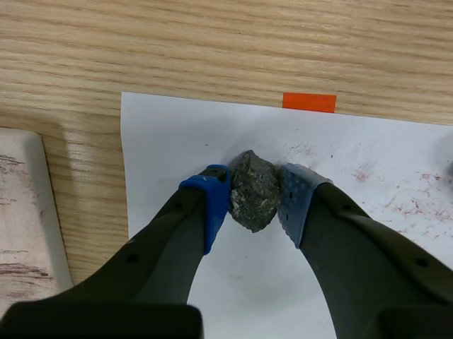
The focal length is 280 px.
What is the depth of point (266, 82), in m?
0.11
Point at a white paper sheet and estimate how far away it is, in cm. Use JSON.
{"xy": [255, 289], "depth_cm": 14.9}
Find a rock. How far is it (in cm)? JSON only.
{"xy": [255, 186], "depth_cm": 12.3}
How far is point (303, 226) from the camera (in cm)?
11.5
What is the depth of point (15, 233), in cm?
11.9
